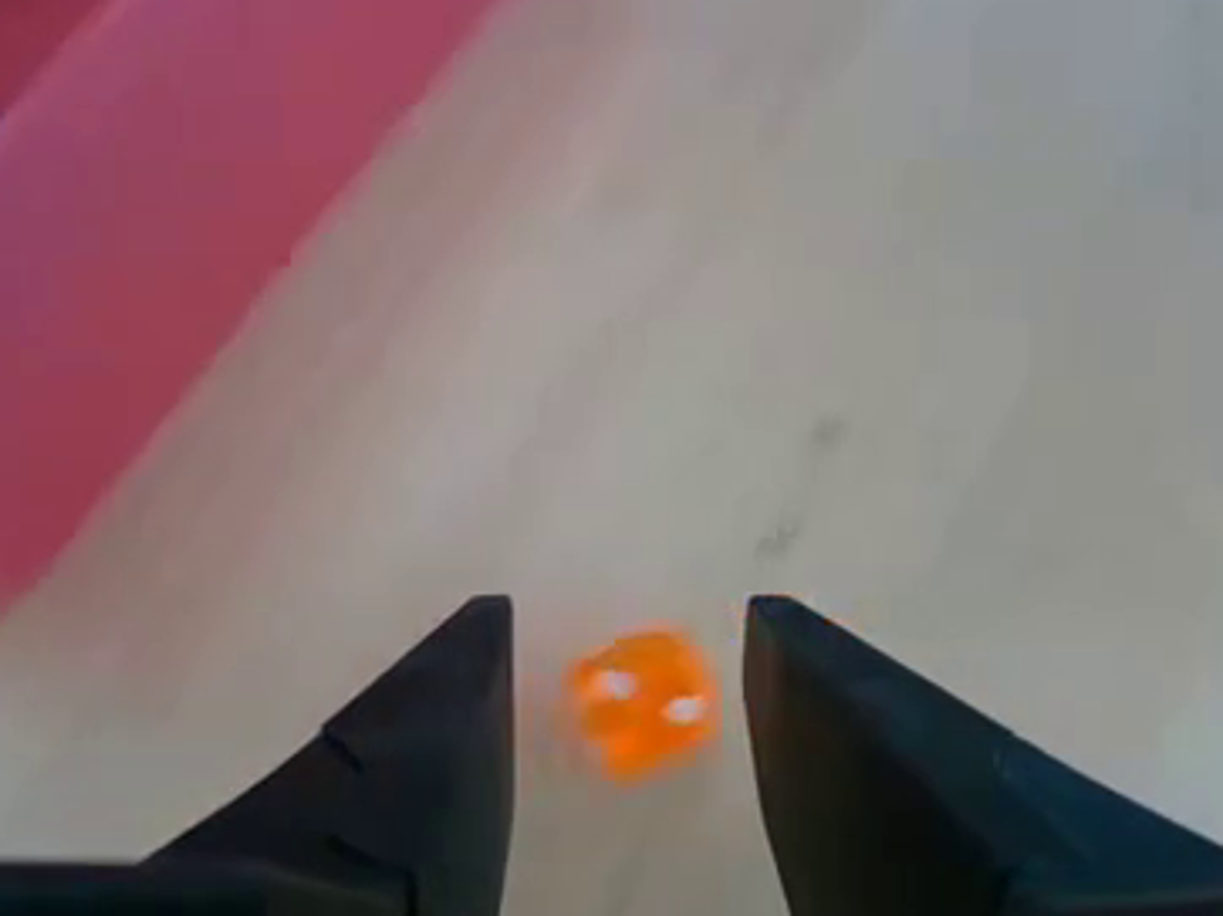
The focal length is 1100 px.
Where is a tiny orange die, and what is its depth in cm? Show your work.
Location: (633, 694)
Edges: (572, 732), (710, 676)
Span in pixels = sqrt((710 - 572)^2 + (732 - 676)^2) = 149 px
Real span: about 1.9 cm
Distance from the camera = focal length * real span / span in pixels = 1100 * 1.9 / 149 = 14.0 cm
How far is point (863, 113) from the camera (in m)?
0.178
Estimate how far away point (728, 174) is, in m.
0.171
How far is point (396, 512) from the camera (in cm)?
14.6
